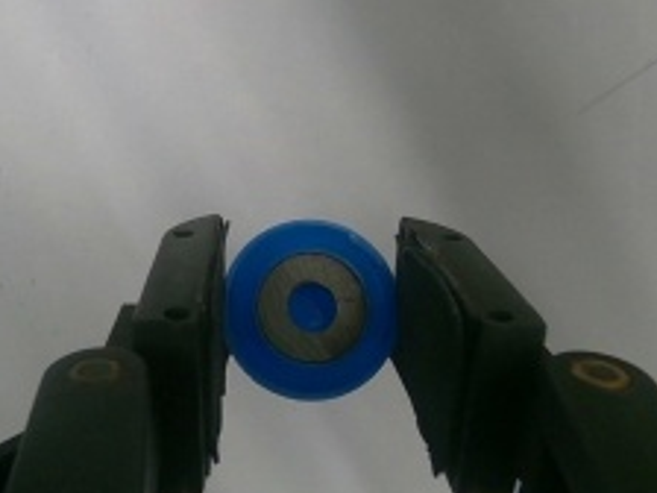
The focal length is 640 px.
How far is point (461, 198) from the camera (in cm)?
15.7
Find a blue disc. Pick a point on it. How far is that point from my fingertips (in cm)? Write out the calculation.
Where the fingertips would meet: pixel (310, 292), depth ≈ 11.2 cm
Blue disc: pixel (309, 283), depth ≈ 8.9 cm
Forward = object depth − fingertip depth = 8.9 − 11.2 = -2.3 cm
Right of the fingertips ≈ -0.2 cm
Down from the fingertips ≈ -0.3 cm
Straight-line distance = √(forward² + right² + down²) = √((-2.3)² + (-0.2)² + (-0.3)²) = 2.3 cm
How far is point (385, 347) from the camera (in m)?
0.089
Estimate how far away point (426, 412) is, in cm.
8.5
